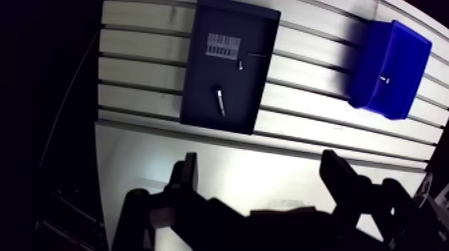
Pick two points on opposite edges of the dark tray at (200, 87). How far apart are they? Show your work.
True span ≈ 12.7 cm
Opposite edges: (188, 58), (267, 72)
Span in pixels = √((267 − 188)² + (72 − 58)²) = 80 px
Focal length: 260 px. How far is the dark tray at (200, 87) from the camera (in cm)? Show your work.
Depth = focal length × true span ÷ span in pixels = 260 × 12.7 ÷ 80 = 41.3 cm
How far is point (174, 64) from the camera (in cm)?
41.8
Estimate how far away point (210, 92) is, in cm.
42.6
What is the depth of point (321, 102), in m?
0.437
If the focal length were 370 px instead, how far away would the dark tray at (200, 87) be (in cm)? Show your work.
Depth = focal length × true span ÷ span in pixels = 370 × 12.7 ÷ 80 = 58.7 cm
